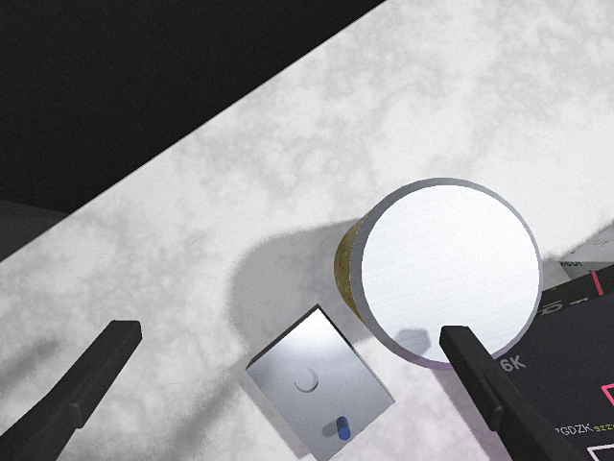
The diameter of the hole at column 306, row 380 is 0.6 inches.
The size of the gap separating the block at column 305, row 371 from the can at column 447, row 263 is 0.6 inches.
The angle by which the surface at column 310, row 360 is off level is 0°.
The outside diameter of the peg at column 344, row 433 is 0.3 inches.
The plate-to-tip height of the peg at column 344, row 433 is 0.6 inches.
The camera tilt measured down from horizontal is 85°.
